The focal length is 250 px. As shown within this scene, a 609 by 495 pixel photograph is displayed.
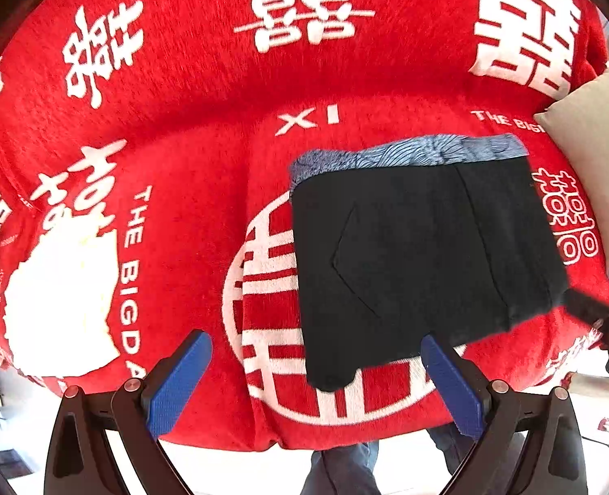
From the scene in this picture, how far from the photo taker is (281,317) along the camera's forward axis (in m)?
0.258

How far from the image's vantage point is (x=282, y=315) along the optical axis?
0.850 feet

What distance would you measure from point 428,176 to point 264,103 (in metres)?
0.293

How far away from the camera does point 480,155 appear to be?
19.8 cm

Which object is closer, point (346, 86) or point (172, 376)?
point (172, 376)

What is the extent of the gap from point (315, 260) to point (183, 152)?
0.315 m

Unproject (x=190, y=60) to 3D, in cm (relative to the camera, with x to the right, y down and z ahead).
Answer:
(-16.8, -27.4, 26.6)

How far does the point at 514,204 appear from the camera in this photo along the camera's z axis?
18.2 cm

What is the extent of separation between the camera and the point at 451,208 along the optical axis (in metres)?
0.195

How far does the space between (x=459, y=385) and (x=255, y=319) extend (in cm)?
22.6

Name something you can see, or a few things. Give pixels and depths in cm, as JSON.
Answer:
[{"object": "pants", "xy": [414, 261], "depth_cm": 18.5}, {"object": "blue-grey patterned waistband", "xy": [406, 155], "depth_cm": 20.8}, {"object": "red blanket", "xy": [190, 152], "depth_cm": 35.9}]

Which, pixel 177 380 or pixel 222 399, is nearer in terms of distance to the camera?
pixel 177 380

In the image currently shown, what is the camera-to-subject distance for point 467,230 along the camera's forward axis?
18.8 centimetres

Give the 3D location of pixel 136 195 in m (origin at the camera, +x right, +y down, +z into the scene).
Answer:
(-0.270, -0.086, 0.334)

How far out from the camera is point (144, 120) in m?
0.332

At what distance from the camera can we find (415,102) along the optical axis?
34.2cm

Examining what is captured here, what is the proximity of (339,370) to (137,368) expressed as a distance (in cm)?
26.3

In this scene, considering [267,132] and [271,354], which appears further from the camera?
[267,132]
